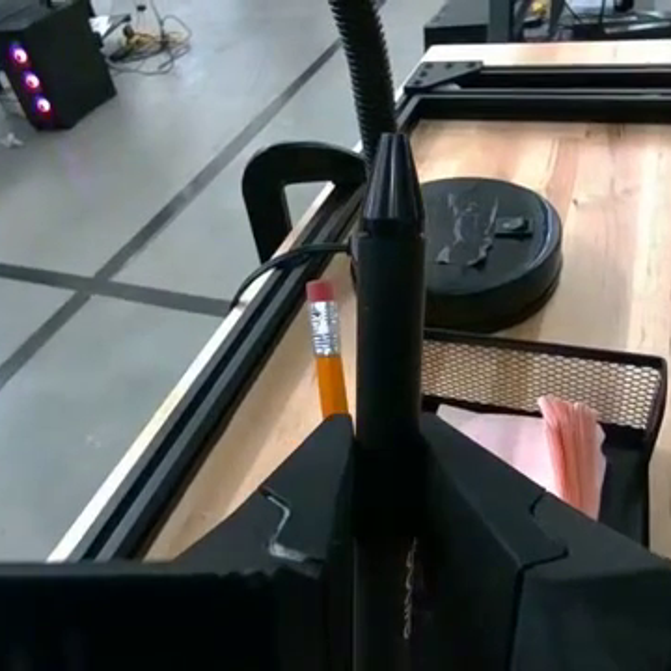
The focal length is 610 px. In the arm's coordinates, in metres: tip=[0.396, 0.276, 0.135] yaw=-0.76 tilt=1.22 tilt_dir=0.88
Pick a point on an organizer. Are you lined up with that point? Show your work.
Organizer: pixel (489, 373)
Going straight down, the gripper lands at: (393, 446)
Error right in the image ~ 0.038 m
Error up in the image ~ 0.130 m
Image right, in the arm's axes = (cos(yaw), sin(yaw)) = (cos(-0.76), sin(-0.76)) = (0.725, -0.689)
Image up, in the arm's axes = (-sin(yaw), cos(yaw)) = (0.689, 0.725)
Move = error right * image right + error up * image up = 0.038 * (0.725, -0.689) + 0.130 * (0.689, 0.725) = (0.117, 0.068) m
New position = tip + move = (0.396, 0.276) + (0.117, 0.068) = (0.513, 0.344) m
Length of the move = sqrt(0.117**2 + 0.068**2) = 0.135 m
Lined up (within 0.02 m)? 0.135 >= 0.02, so no
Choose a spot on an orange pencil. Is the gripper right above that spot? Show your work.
Orange pencil: pixel (327, 383)
Going straight down, the gripper lands at: (393, 446)
Error right in the image ~ -0.018 m
Error up in the image ~ 0.042 m
Image right, in the arm's axes = (cos(yaw), sin(yaw)) = (cos(-0.76), sin(-0.76)) = (0.725, -0.689)
Image up, in the arm's axes = (-sin(yaw), cos(yaw)) = (0.689, 0.725)
Move = error right * image right + error up * image up = -0.018 * (0.725, -0.689) + 0.042 * (0.689, 0.725) = (0.016, 0.043) m
New position = tip + move = (0.396, 0.276) + (0.016, 0.043) = (0.412, 0.319) m
Length of the move = sqrt(0.016**2 + 0.043**2) = 0.046 m
Lined up (within 0.02 m)? 0.046 >= 0.02, so no
